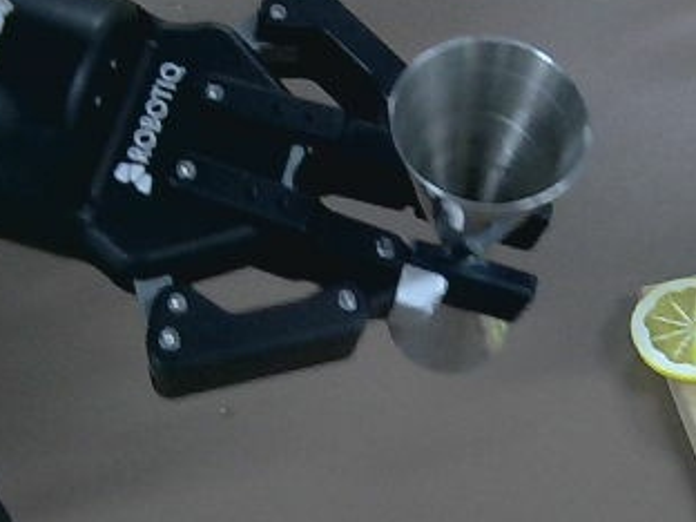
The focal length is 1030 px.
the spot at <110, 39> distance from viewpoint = 281 millimeters
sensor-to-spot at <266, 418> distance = 524 millimeters
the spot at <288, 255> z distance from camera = 279 millimeters
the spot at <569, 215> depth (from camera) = 576 millimeters
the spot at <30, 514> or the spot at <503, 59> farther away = the spot at <30, 514>
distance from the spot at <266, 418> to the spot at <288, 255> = 259 millimeters
